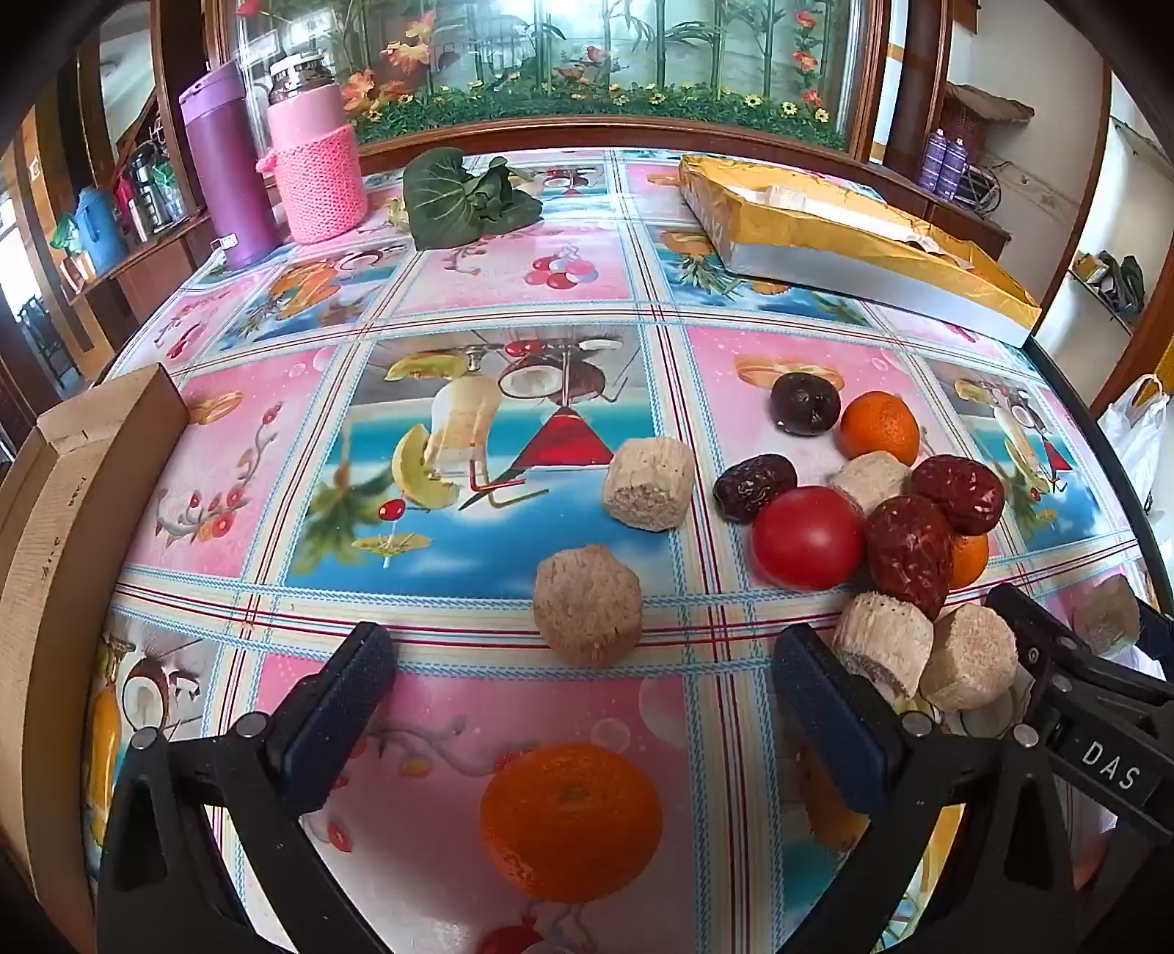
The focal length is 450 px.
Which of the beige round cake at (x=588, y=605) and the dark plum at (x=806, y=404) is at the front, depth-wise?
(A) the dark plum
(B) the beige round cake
B
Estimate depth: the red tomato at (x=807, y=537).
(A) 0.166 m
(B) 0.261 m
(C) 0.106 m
C
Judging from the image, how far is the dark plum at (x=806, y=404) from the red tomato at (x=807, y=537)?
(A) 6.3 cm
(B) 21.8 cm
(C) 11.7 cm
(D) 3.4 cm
A
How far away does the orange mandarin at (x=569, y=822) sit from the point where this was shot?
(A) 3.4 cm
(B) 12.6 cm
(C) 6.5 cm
C
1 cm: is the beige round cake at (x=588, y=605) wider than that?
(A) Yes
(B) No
A
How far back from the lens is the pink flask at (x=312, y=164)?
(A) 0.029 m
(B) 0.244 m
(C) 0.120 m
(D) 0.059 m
B
